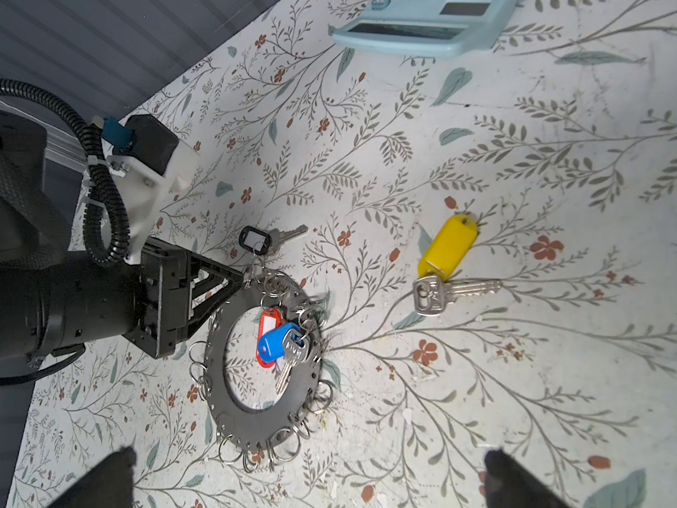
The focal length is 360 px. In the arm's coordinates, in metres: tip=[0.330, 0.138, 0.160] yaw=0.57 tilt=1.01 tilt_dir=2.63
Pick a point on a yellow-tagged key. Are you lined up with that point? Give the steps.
Yellow-tagged key: at (452, 243)
Spot straight below the gripper: (460, 439)
Error right in the picture: about 0.015 m (measured in the arm's xy plane; from this camera angle, the point appears left of the landing spot)
Error up in the picture: about 0.110 m
Picture right, in the arm's axes = (cos(yaw), sin(yaw)) = (cos(0.57), sin(0.57)) = (0.842, 0.540)
Picture up, in the arm's axes = (-sin(yaw), cos(yaw)) = (-0.540, 0.842)
Move = error right * picture right + error up * picture up = 0.015 * (0.842, 0.540) + 0.110 * (-0.540, 0.842) = (-0.047, 0.101) m
Goal = tip + move = (0.330, 0.138) + (-0.047, 0.101) = (0.283, 0.239) m
Length of the move = sqrt((-0.047)^2 + 0.101^2) = 0.111 m
Lined up (within 0.02 m)? 0.111 >= 0.02, so no
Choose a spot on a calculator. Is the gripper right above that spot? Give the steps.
Calculator: at (438, 10)
Spot straight below the gripper: (460, 439)
Error right in the picture: about 0.037 m (measured in the arm's xy plane; from this camera angle, the point appears left of the landing spot)
Error up in the picture: about 0.266 m
Picture right, in the arm's axes = (cos(yaw), sin(yaw)) = (cos(0.57), sin(0.57)) = (0.842, 0.540)
Picture up, in the arm's axes = (-sin(yaw), cos(yaw)) = (-0.540, 0.842)
Move = error right * picture right + error up * picture up = 0.037 * (0.842, 0.540) + 0.266 * (-0.540, 0.842) = (-0.112, 0.244) m
Goal = tip + move = (0.330, 0.138) + (-0.112, 0.244) = (0.218, 0.382) m
Length of the move = sqrt((-0.112)^2 + 0.244^2) = 0.268 m
Lined up (within 0.02 m)? 0.268 >= 0.02, so no
